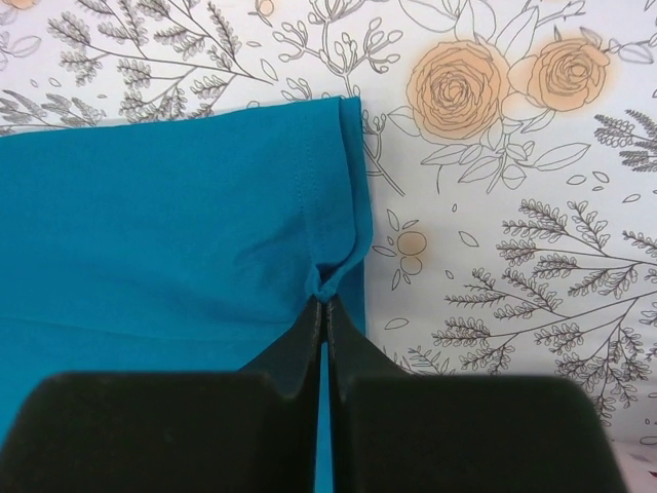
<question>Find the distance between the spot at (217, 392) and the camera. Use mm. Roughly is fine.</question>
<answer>roughly 34 millimeters</answer>
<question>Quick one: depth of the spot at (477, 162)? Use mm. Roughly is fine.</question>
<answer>roughly 166 millimeters</answer>
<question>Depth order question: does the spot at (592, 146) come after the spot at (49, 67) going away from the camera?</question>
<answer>no</answer>
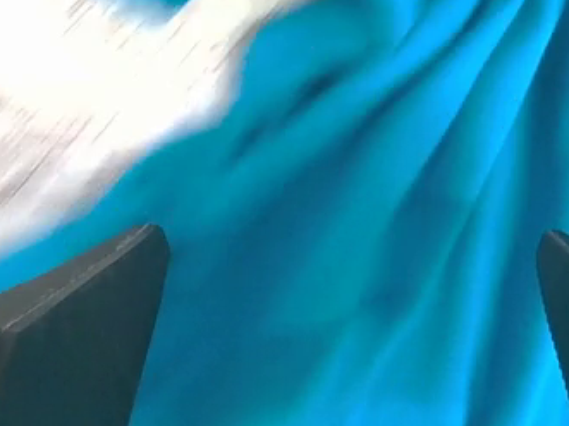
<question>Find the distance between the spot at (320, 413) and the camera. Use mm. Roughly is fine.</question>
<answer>roughly 197 millimeters</answer>
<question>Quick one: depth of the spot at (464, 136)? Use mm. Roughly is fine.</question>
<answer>roughly 176 millimeters</answer>
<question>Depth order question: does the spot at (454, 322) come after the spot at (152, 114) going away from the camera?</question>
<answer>yes</answer>
